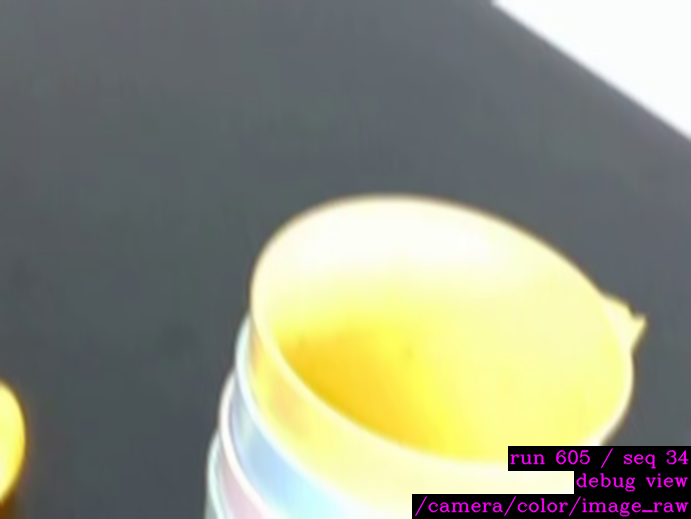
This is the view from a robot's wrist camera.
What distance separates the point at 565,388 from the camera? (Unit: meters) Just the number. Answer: 0.311
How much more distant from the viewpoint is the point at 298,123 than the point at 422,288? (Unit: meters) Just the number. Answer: 0.229
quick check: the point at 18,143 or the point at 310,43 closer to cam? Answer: point at 18,143
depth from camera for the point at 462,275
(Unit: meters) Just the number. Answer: 0.327
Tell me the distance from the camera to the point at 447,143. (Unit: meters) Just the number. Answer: 0.572
